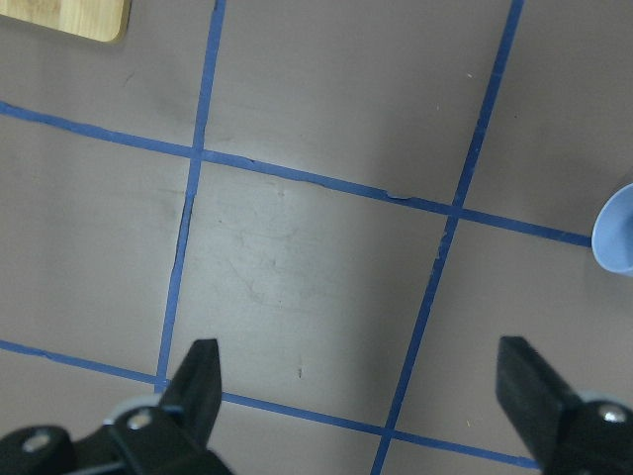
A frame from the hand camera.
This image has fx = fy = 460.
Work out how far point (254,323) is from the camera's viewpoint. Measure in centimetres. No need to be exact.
45
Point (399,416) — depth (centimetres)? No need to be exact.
47
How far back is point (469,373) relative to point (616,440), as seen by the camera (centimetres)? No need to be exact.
37
